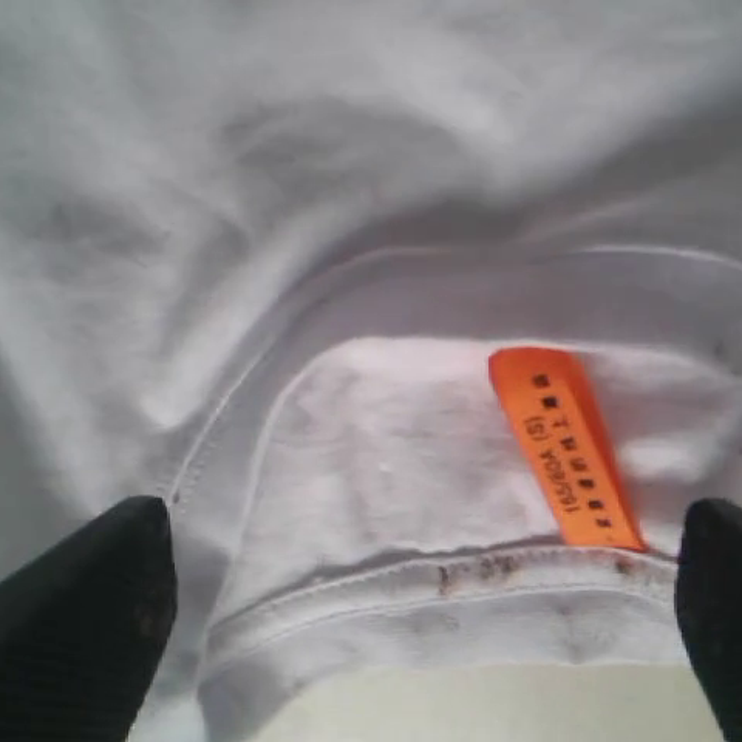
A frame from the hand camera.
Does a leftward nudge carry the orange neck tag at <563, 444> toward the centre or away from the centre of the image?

toward the centre

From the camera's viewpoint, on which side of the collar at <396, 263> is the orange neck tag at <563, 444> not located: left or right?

left

